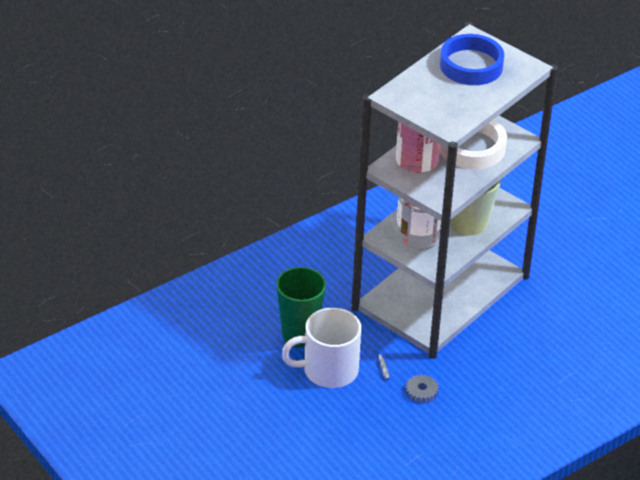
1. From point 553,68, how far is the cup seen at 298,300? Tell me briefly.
Close to 0.50 meters.
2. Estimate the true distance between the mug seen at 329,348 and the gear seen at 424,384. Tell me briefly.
0.16 meters
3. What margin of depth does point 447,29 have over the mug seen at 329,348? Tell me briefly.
Roughly 1.90 meters farther from the camera.
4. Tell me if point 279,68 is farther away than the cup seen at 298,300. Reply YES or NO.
YES
